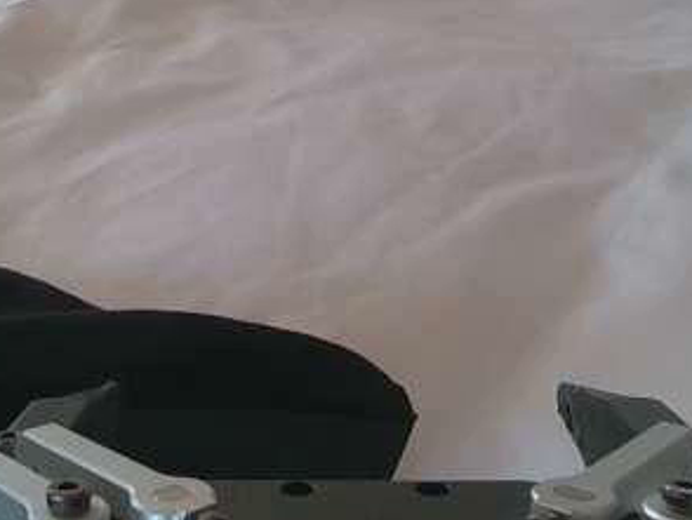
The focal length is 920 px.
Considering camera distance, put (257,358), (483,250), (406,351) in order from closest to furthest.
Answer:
(257,358)
(406,351)
(483,250)

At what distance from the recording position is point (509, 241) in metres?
0.325

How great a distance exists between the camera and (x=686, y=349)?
0.911 feet

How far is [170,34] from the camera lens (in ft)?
1.656

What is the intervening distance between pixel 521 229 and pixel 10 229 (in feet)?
0.605

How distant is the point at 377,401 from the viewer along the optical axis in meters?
0.226

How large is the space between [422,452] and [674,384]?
0.076 metres

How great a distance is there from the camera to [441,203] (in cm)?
34.4

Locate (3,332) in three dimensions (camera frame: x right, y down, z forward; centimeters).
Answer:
(-8.7, 1.8, 23.0)

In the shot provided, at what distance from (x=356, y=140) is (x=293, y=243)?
84 millimetres

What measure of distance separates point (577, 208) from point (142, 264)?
0.521ft

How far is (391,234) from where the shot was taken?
1.071ft

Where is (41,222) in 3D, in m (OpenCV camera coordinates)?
(-0.112, -0.014, 0.333)

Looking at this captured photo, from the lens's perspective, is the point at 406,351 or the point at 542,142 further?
the point at 542,142

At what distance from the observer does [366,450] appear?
221 millimetres

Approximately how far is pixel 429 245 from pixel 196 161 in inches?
4.27

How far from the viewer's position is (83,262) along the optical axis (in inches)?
12.31

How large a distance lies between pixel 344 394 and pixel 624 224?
15.3 centimetres

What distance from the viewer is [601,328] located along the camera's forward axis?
0.943 feet

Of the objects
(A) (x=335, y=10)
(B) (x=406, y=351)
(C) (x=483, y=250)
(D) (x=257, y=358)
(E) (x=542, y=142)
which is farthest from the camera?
(A) (x=335, y=10)

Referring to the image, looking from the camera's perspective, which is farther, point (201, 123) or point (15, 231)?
point (201, 123)

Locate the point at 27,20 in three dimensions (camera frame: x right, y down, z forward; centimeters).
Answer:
(-18.3, -13.8, 51.1)

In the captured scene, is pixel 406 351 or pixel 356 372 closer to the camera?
pixel 356 372
